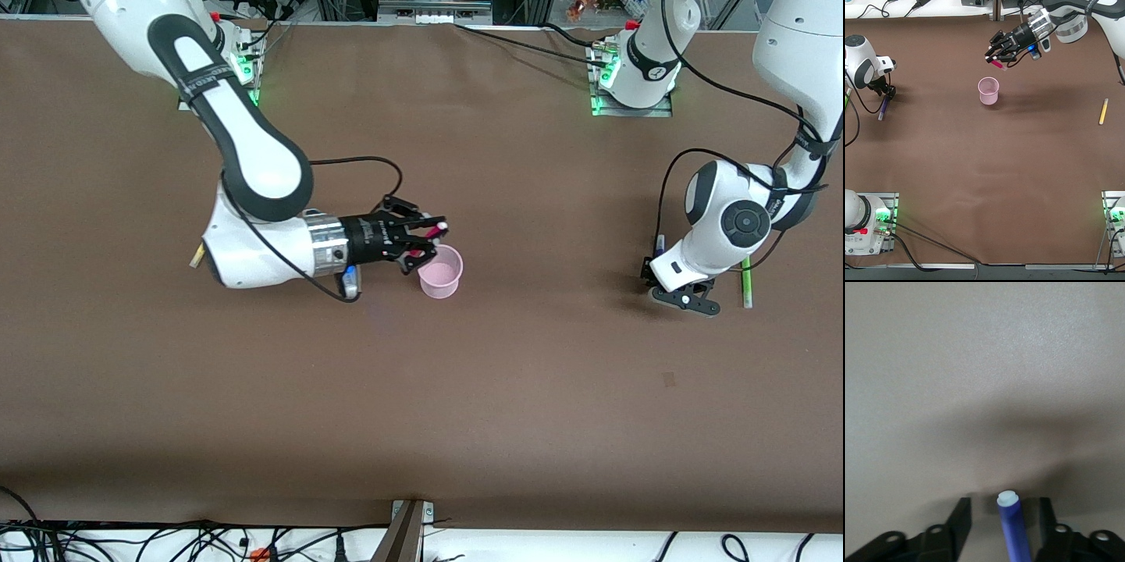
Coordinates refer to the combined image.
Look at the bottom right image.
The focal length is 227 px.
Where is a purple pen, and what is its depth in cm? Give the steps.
Location: (1012, 525)
Opposite edges: (1002, 529), (1024, 525)
Span in the image = √((1024 - 1002)² + (529 - 525)²) = 22 px
Real span ≈ 1.5 cm
Depth = focal length × real span / span in the image = 227 × 1.5 / 22 = 15.5 cm
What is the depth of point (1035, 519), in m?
0.159
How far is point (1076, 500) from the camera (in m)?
0.154
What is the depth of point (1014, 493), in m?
0.154
